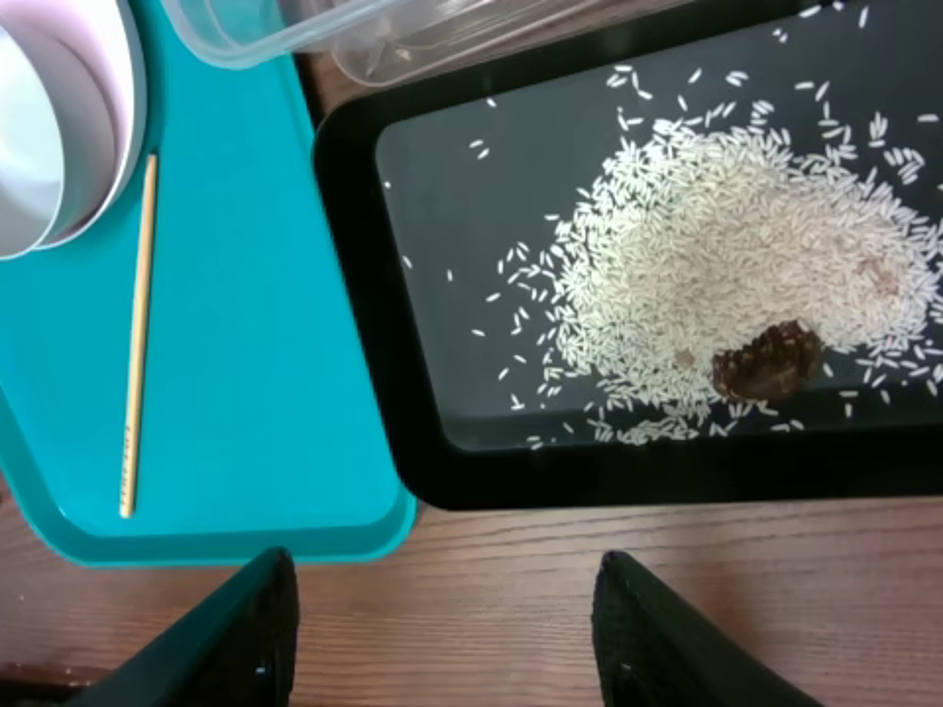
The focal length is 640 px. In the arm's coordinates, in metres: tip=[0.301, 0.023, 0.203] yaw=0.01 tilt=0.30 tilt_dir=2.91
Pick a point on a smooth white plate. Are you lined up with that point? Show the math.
Smooth white plate: pixel (101, 50)
Where the gripper would land: (580, 273)
Gap right in the picture ≈ -0.235 m
Gap up in the picture ≈ 0.095 m
Picture right, in the arm's axes = (cos(yaw), sin(yaw)) = (cos(0.01), sin(0.01)) = (1.000, 0.010)
Picture up, in the arm's axes = (-sin(yaw), cos(yaw)) = (-0.010, 1.000)
Move = gap right × picture right + gap up × picture up = -0.235 × (1.000, 0.010) + 0.095 × (-0.010, 1.000) = (-0.236, 0.093) m
Target = tip + move = (0.301, 0.023) + (-0.236, 0.093) = (0.065, 0.116) m
Distance to move = √((-0.236)² + 0.093²) = 0.254 m
Lined up (within 0.02 m)? 0.254 ≥ 0.02, so no
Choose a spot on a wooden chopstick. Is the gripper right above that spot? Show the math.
Wooden chopstick: pixel (154, 158)
Where the gripper would land: (580, 273)
Gap right in the picture ≈ -0.219 m
Gap up in the picture ≈ 0.045 m
Picture right, in the arm's axes = (cos(yaw), sin(yaw)) = (cos(0.01), sin(0.01)) = (1.000, 0.010)
Picture up, in the arm's axes = (-sin(yaw), cos(yaw)) = (-0.010, 1.000)
Move = gap right × picture right + gap up × picture up = -0.219 × (1.000, 0.010) + 0.045 × (-0.010, 1.000) = (-0.219, 0.043) m
Target = tip + move = (0.301, 0.023) + (-0.219, 0.043) = (0.082, 0.066) m
Distance to move = √((-0.219)² + 0.043²) = 0.223 m
Lined up (within 0.02 m)? 0.223 ≥ 0.02, so no
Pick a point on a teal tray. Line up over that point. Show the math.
Teal tray: pixel (266, 474)
Where the gripper would land: (580, 273)
Gap right in the picture ≈ -0.173 m
Gap up in the picture ≈ -0.134 m
Picture right, in the arm's axes = (cos(yaw), sin(yaw)) = (cos(0.01), sin(0.01)) = (1.000, 0.010)
Picture up, in the arm's axes = (-sin(yaw), cos(yaw)) = (-0.010, 1.000)
Move = gap right × picture right + gap up × picture up = -0.173 × (1.000, 0.010) + (-0.134) × (-0.010, 1.000) = (-0.172, -0.136) m
Target = tip + move = (0.301, 0.023) + (-0.172, -0.136) = (0.129, -0.113) m
Distance to move = √((-0.172)² + (-0.136)²) = 0.219 m
Lined up before moving (within 0.02 m)? 0.219 ≥ 0.02, so no
